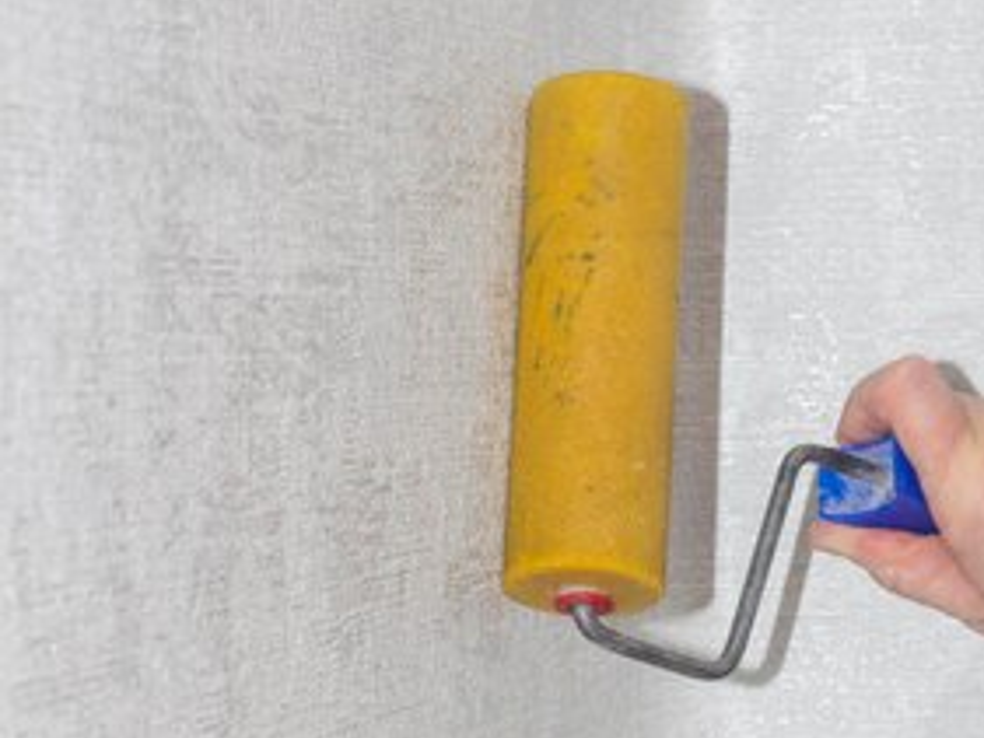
What is the depth value of the paint roller near <628, 375>? (Unit: cm) Don't use digits. one hundred eight centimetres
Give me the direct distance from the paint roller near <628, 375> to the spot at pixel <817, 610>. (Unit: cm) Don't use digits. eighteen centimetres
Estimate the camera's range to the spot at pixel <295, 659>. (Unit: cm) Don't use digits. ninety-seven centimetres
Estimate the real-world distance between the spot at pixel <747, 8> and the spot at pixel <89, 166>. (Unit: cm) Don't use digits. forty-two centimetres
